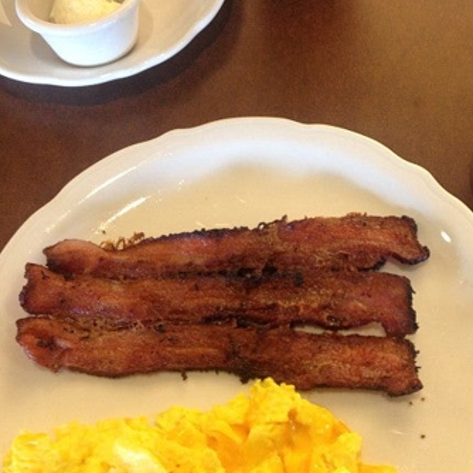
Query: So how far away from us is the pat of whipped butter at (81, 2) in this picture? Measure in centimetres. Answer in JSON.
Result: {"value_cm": 54.0}
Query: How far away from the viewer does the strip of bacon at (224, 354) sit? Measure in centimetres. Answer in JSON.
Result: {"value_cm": 48.2}
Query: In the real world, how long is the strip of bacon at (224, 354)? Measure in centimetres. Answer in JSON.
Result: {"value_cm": 18.1}
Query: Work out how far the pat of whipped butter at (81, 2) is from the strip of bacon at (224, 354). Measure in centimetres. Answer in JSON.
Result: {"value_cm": 20.0}
